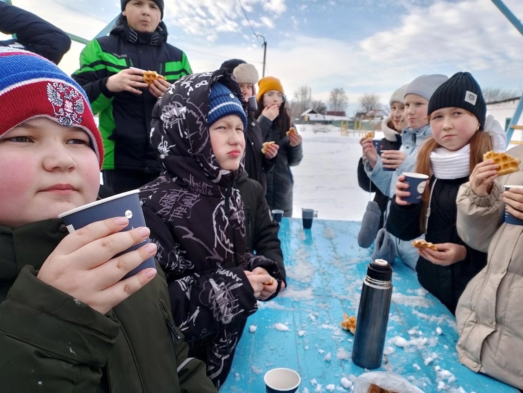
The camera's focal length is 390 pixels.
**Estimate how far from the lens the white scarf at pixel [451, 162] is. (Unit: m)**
1.401 m.

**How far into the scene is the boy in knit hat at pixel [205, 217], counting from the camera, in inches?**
43.2 in.

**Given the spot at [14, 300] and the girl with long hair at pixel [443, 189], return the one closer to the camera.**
The spot at [14, 300].

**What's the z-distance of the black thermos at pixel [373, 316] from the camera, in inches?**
43.7 in.

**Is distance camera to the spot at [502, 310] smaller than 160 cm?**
Yes.

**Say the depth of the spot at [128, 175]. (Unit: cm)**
175.5 cm.

